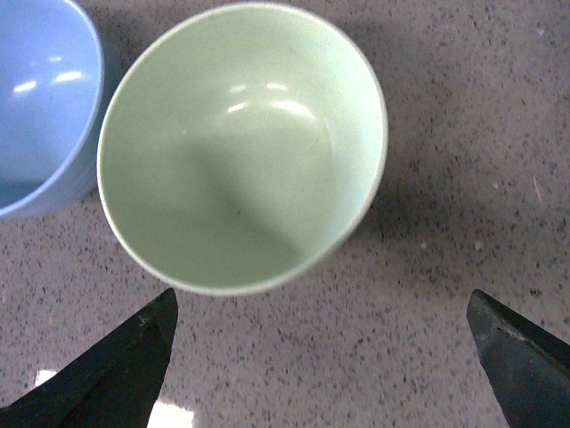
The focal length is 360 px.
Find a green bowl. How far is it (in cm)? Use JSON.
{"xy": [240, 147], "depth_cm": 21.3}
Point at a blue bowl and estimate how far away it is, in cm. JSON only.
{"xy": [40, 102], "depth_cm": 24.4}
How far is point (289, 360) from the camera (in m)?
0.188
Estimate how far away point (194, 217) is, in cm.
20.0
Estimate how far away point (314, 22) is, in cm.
15.1
